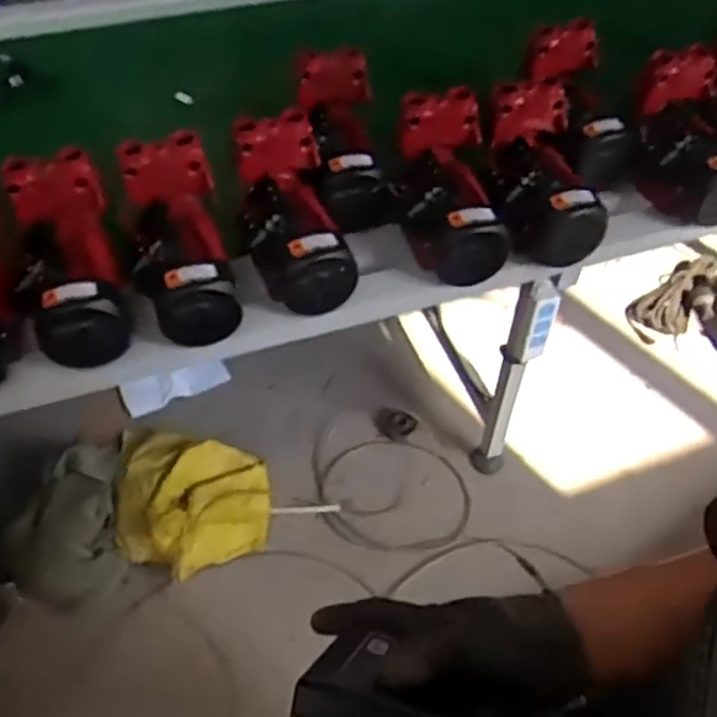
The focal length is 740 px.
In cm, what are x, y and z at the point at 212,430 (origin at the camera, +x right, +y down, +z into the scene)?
(-37.2, 18.4, 187.7)

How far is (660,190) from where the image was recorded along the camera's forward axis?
112.6 cm

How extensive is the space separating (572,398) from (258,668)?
36.44 inches

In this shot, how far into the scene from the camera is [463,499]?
5.343ft

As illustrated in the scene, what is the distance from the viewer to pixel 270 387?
1.852 m

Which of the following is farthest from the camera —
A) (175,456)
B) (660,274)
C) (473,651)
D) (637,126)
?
(660,274)

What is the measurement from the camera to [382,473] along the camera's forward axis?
5.529ft

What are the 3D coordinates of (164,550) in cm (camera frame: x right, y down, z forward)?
(-40.0, 39.5, 151.9)

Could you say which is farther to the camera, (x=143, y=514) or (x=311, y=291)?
(x=143, y=514)

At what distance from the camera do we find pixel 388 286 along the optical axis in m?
1.077

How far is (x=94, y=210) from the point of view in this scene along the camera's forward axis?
1.050m

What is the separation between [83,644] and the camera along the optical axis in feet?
4.553

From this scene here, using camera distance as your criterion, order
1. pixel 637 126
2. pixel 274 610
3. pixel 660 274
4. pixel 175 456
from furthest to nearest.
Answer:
pixel 660 274 → pixel 175 456 → pixel 274 610 → pixel 637 126

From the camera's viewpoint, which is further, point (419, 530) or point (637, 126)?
point (419, 530)

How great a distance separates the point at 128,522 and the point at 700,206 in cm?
126.7

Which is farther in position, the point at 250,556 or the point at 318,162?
the point at 250,556

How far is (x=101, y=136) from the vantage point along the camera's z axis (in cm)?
163.4

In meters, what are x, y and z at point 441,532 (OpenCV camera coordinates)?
(0.181, 0.380, 1.603)

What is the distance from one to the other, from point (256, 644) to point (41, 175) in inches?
38.56

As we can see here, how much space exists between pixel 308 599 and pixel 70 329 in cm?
82.5

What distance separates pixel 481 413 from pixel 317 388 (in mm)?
454

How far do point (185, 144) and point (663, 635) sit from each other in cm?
82.8

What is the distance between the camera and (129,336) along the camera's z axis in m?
1.026
